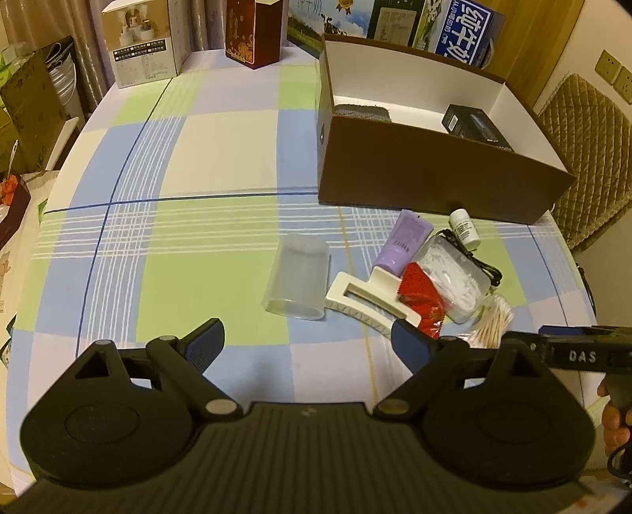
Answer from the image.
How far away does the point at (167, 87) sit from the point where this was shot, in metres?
Estimated at 0.444 m.
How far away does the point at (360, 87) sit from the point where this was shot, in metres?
Estimated at 0.432 m.
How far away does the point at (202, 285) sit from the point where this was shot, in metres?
Estimated at 0.272 m.
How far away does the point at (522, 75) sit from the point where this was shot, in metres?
Estimated at 0.622 m.
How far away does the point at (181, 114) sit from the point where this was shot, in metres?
Estimated at 0.401 m.
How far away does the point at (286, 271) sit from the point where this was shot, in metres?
Estimated at 0.289 m.
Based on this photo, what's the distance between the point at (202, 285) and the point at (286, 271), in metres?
I get 0.085 m.
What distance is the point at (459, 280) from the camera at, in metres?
That's 0.272 m.
